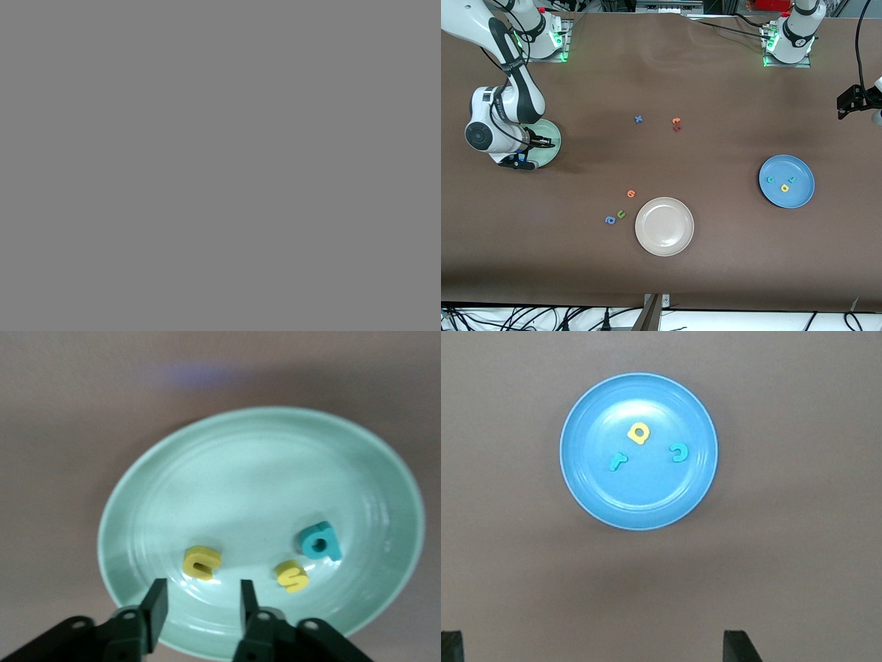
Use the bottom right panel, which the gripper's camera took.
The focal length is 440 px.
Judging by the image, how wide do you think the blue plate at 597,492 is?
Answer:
about 19.8 cm
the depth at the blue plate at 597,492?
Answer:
about 57.2 cm
